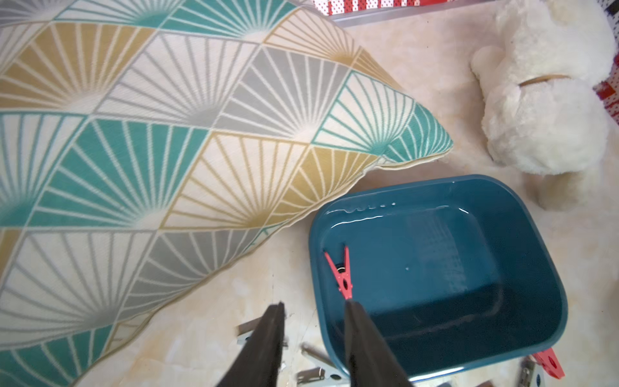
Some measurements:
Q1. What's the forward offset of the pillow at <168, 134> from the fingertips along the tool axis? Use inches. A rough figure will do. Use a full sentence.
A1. The axial distance from the jaws to the pillow at <168, 134> is 3 in.

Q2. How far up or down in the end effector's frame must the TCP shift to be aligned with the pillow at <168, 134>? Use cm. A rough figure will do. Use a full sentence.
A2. The up/down move of the end effector in its own frame that lines it up with the pillow at <168, 134> is 5 cm up.

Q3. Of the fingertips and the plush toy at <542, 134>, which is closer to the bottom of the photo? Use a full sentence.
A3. The fingertips are nearer the bottom of the photo than the plush toy at <542, 134>.

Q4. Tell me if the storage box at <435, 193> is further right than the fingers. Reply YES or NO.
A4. YES

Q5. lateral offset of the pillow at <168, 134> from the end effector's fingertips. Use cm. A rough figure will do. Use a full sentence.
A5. To be in line with the pillow at <168, 134>, the fingertips should slide 10 cm to the left.

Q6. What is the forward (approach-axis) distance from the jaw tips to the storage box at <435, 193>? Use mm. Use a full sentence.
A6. The axial distance from the jaws to the storage box at <435, 193> is 176 mm.

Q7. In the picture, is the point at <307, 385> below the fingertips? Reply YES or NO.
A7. YES.

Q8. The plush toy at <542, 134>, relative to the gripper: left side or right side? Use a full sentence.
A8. With respect to the fingers, the plush toy at <542, 134> is located on the right.

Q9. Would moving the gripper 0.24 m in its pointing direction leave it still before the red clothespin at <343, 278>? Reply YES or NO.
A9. NO

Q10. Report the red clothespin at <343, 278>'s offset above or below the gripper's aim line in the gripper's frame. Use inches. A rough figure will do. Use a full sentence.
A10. The up/down move of the end effector in its own frame that lines it up with the red clothespin at <343, 278> is 5 in down.

